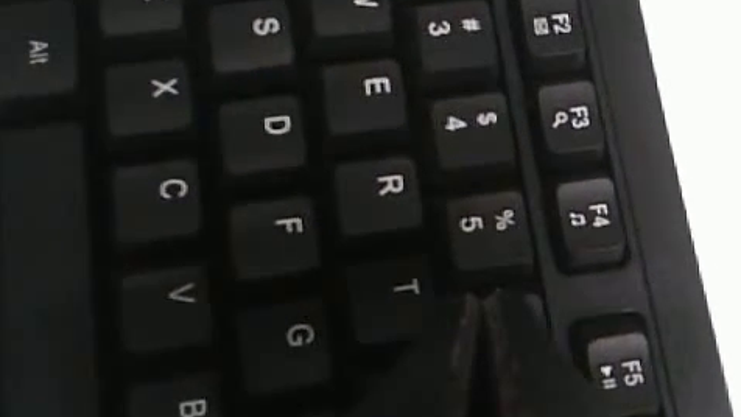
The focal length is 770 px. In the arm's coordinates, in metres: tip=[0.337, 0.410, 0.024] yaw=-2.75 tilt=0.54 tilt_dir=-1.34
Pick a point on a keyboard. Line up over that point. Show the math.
Keyboard: pixel (318, 83)
Going straight down, the gripper lands at: (469, 379)
Offset right in the picture ≈ -0.029 m
Offset up in the picture ≈ 0.053 m
Picture right, in the arm's axes = (cos(yaw), sin(yaw)) = (cos(-2.75), sin(-2.75)) = (-0.924, -0.382)
Picture up, in the arm's axes = (-sin(yaw), cos(yaw)) = (0.382, -0.924)
Move = offset right × picture right + offset up × picture up = -0.029 × (-0.924, -0.382) + 0.053 × (0.382, -0.924) = (0.047, -0.038) m
Goal = tip + move = (0.337, 0.410) + (0.047, -0.038) = (0.384, 0.372) m
Distance to move = √(0.047² + (-0.038)²) = 0.060 m
Lined up before moving (within 0.02 m)? 0.060 ≥ 0.02, so no
